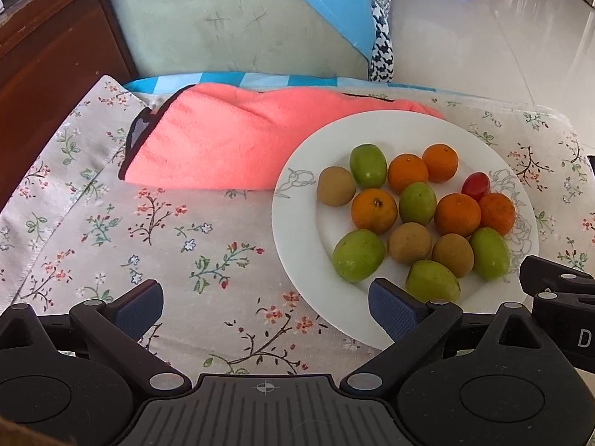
### Before I do anything, I need to know how wide the green fruit at 357,255 is.
approx. 33 millimetres

### What's the range from the camera to the pink towel?
approx. 284 millimetres

### From the camera's point of view, is the white plate or the green fruit at 357,255 farther away?
the white plate

